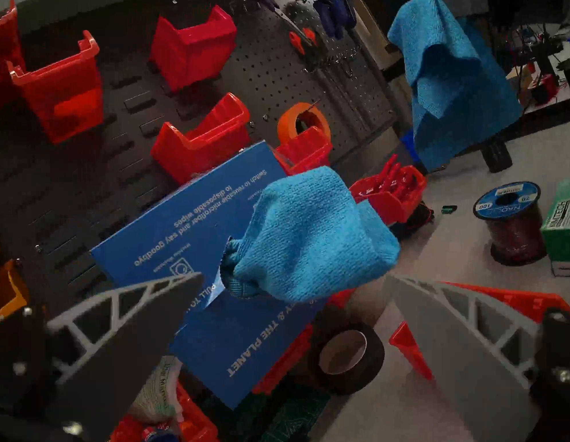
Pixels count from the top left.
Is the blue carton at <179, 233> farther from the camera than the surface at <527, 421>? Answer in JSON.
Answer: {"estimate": true}
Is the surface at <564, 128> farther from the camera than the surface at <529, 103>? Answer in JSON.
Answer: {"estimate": false}
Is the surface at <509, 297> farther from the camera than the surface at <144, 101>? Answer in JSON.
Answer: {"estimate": false}
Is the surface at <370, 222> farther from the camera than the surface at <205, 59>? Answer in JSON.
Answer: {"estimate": false}
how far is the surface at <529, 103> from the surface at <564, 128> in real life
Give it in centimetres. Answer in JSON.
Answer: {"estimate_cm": 29.8}
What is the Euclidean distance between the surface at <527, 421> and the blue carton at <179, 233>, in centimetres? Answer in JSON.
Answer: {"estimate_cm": 22.8}
